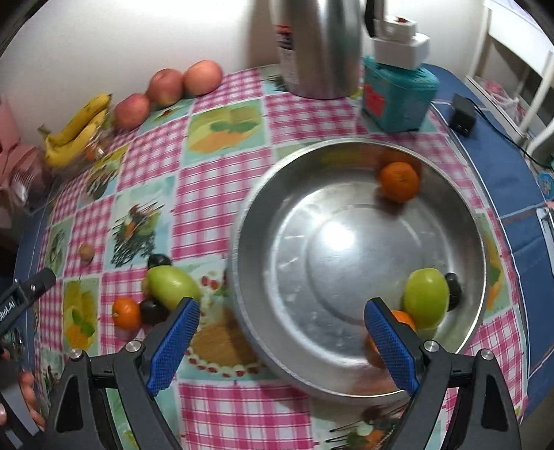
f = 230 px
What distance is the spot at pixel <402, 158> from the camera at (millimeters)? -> That's 194 millimeters.
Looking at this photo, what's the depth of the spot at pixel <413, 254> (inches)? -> 7.1 inches, roughly.
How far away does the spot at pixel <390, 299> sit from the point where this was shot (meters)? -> Estimated at 0.168 meters.
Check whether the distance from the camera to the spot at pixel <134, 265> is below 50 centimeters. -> Yep.
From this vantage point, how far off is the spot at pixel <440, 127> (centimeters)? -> Looks like 24.3 centimeters.
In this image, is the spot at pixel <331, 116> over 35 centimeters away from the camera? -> Nope.
